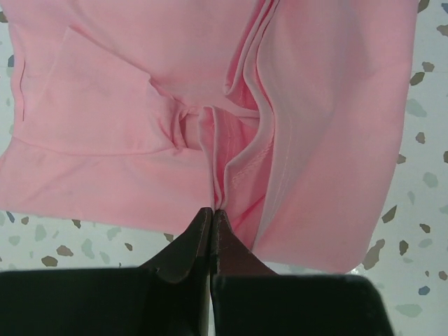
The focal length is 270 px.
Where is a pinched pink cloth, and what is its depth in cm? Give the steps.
Pixel: (120, 108)
Opposite edges: (13, 135), (400, 135)
Apparent span = 400 - 13 = 387 px
Physical span ≈ 39.3 cm
Distance from the camera = focal length * physical span / apparent span = 270 * 39.3 / 387 = 27.4 cm
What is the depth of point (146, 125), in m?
0.274
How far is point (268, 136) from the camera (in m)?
0.175
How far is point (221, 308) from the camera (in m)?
0.032
